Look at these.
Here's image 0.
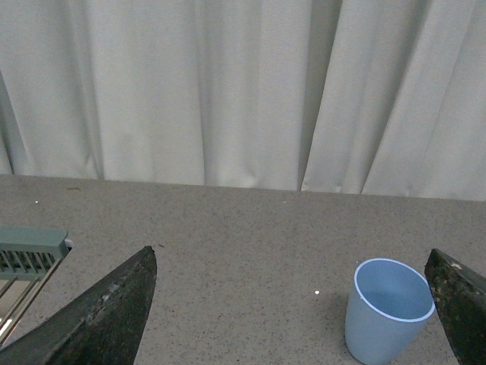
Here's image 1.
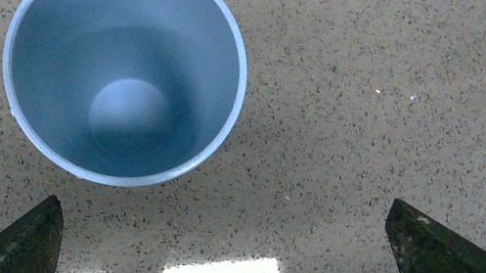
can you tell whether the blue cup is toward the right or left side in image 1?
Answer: left
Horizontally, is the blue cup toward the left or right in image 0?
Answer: right
